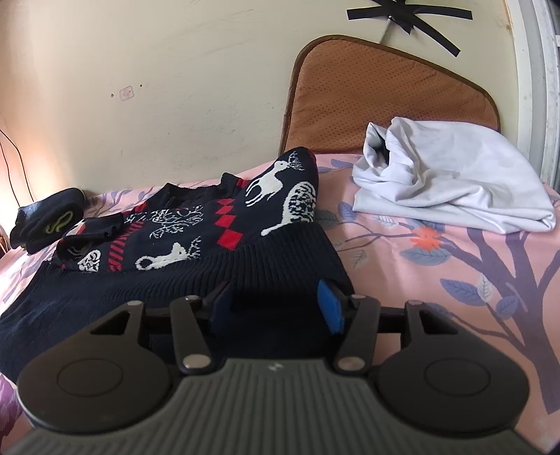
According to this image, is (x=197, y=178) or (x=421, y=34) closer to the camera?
(x=421, y=34)

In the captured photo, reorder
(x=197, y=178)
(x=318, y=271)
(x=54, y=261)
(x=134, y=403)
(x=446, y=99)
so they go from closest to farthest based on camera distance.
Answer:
(x=134, y=403)
(x=318, y=271)
(x=54, y=261)
(x=446, y=99)
(x=197, y=178)

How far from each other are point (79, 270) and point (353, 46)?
1.543 feet

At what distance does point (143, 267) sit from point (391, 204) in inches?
9.28

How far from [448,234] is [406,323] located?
5.93 inches

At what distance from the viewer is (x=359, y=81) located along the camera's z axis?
32.3 cm

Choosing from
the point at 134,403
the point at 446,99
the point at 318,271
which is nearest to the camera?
the point at 134,403

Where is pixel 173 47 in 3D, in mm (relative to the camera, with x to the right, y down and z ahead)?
(-166, -300, 337)

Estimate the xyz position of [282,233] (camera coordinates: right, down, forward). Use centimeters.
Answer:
(0.8, 0.6, 17.5)

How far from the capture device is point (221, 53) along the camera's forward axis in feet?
1.118

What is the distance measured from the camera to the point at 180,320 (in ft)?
0.247

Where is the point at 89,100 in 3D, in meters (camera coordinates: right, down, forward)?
(-0.388, -0.264, 0.398)

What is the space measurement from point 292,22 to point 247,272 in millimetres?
368

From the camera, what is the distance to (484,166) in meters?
0.211

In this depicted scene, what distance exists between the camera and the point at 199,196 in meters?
0.372

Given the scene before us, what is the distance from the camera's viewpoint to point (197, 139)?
0.436 metres

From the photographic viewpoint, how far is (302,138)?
1.292 feet

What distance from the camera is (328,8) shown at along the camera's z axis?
27.7 centimetres

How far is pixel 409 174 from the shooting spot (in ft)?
0.668

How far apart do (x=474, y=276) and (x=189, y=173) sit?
465 millimetres

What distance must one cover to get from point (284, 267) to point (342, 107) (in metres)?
0.305

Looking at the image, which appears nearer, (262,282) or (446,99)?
(262,282)
